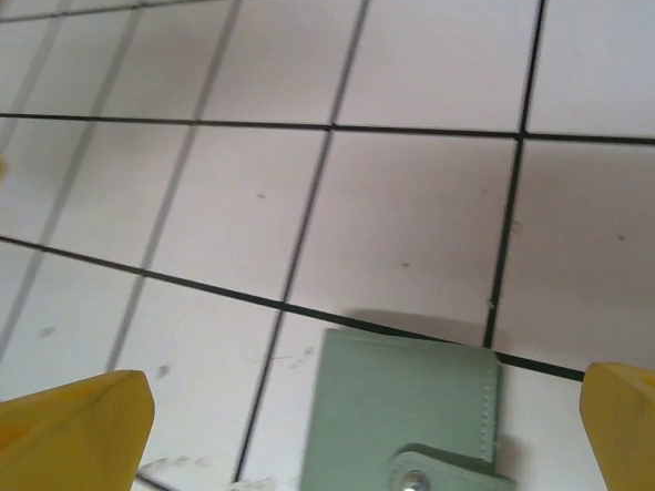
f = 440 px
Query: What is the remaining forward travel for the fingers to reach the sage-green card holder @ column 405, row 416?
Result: 60 millimeters
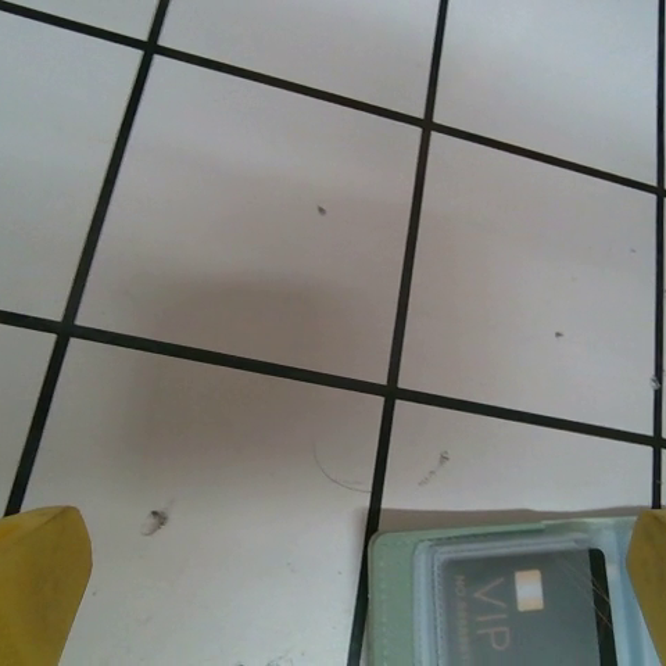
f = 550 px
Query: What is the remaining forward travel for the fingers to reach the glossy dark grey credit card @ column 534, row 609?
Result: 40 millimeters
